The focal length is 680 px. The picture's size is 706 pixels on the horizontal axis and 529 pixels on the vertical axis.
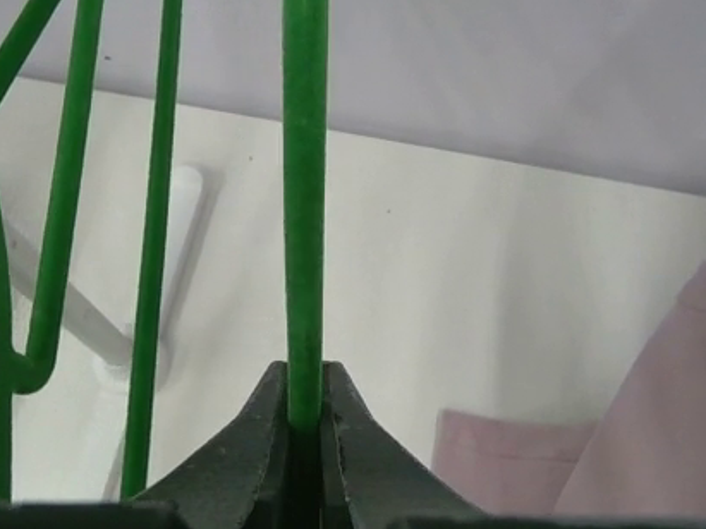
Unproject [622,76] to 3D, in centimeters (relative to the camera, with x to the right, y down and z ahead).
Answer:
(20.6, -14.4, 52.5)

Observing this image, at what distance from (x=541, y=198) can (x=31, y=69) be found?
1.704ft

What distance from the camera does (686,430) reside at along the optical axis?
34.4cm

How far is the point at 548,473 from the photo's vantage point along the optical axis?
495mm

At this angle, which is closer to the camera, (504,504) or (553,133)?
(504,504)

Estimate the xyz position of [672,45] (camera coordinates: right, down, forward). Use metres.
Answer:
(0.227, -0.156, 0.488)

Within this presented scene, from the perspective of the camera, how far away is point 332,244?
0.602 metres

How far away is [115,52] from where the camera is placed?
24.87 inches

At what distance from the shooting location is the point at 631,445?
1.228 ft

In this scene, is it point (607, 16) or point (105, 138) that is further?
point (105, 138)

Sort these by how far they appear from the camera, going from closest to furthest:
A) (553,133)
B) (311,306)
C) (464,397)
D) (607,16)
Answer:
(311,306) < (607,16) < (464,397) < (553,133)

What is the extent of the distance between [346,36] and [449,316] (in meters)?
0.245

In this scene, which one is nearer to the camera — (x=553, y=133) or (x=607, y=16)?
(x=607, y=16)

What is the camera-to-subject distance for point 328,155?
638 mm

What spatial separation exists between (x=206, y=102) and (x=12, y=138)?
19.5 centimetres

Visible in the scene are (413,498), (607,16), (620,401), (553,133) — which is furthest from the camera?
(553,133)

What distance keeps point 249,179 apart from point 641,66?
340 millimetres

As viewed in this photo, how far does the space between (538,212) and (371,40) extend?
21.2 centimetres

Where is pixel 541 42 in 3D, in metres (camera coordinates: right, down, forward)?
(0.141, -0.166, 0.511)

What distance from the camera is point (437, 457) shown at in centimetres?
52.2

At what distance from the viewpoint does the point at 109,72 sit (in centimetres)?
65.4

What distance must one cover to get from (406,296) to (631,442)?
9.64 inches

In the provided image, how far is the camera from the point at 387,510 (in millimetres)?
71
